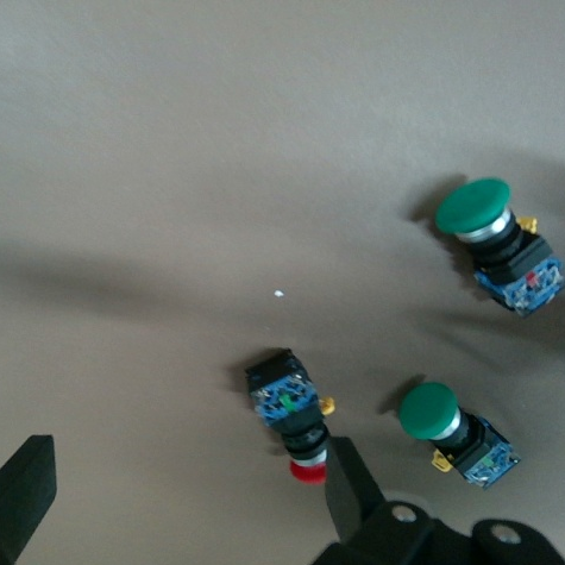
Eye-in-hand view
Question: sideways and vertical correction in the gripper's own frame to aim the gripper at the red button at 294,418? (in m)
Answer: 0.054m right, 0.023m down

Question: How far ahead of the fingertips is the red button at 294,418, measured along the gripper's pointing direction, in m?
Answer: 0.107m

